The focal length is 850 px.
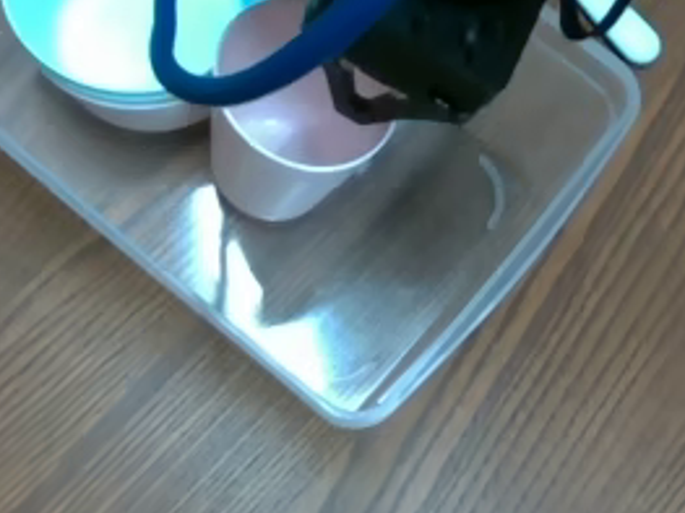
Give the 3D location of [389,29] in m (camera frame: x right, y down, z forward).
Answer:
(0.014, -0.067, 0.257)

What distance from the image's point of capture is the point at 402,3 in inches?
10.14

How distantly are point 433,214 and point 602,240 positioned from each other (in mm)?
85

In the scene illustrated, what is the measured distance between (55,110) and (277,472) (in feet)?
0.699

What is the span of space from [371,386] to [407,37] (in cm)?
18.6

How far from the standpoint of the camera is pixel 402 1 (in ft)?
0.845

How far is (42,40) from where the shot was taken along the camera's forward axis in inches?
15.89

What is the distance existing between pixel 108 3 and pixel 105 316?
157 millimetres

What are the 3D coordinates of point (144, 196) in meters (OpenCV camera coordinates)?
(-0.097, -0.029, 0.419)

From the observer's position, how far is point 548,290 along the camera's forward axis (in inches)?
16.33

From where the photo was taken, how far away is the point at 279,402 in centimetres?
39.0

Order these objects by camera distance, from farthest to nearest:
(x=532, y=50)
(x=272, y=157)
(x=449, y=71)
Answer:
(x=532, y=50) > (x=272, y=157) > (x=449, y=71)

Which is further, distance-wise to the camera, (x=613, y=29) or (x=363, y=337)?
(x=613, y=29)

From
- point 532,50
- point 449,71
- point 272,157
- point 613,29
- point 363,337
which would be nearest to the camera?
point 449,71

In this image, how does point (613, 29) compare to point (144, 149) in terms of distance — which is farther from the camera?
point (613, 29)

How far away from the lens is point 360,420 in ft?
0.960

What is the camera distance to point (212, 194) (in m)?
0.422

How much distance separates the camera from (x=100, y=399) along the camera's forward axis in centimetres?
38.6

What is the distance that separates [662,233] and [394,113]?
0.185m

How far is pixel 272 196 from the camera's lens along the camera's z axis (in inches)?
14.74

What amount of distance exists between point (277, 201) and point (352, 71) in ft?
0.283

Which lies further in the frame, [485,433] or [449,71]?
[485,433]

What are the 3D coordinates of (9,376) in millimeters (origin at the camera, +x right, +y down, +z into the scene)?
(-155, 56, 388)
